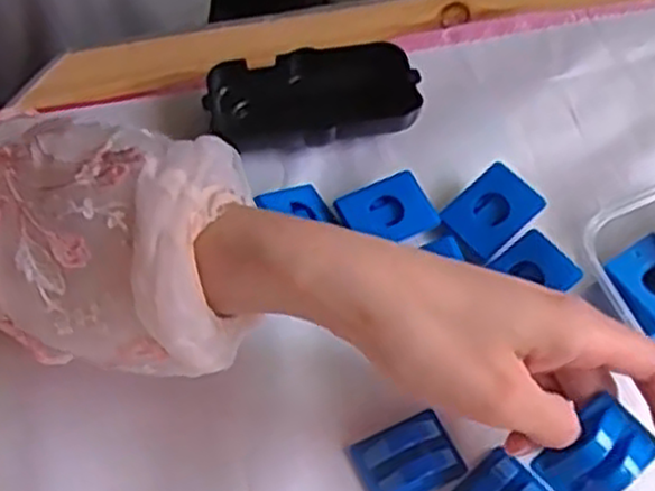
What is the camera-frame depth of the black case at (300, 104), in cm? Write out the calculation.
Edges: (208, 113), (420, 78)
Actual span across the view ≈ 11.4 cm
Apparent span = √((420 − 208)² + (113 − 78)²) = 215 px
Focal length ≈ 840 px
Depth = focal length × actual span ÷ apparent span = 840 × 11.4 ÷ 215 = 44.5 cm
